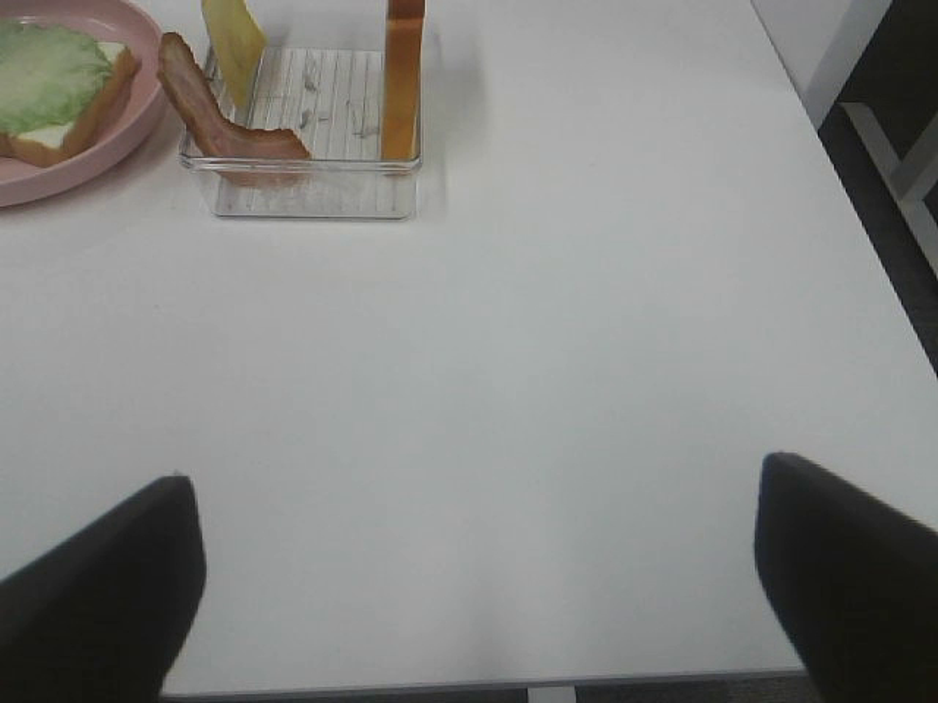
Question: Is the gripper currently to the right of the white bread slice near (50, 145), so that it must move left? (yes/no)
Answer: yes

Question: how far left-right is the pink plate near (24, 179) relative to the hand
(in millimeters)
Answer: left: 240 mm

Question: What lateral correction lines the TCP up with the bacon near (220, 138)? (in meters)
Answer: left: 0.14 m

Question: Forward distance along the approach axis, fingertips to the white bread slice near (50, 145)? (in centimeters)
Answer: 35 cm

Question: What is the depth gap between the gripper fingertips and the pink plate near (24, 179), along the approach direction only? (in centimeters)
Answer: 32 cm

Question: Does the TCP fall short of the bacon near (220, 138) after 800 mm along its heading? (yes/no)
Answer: no

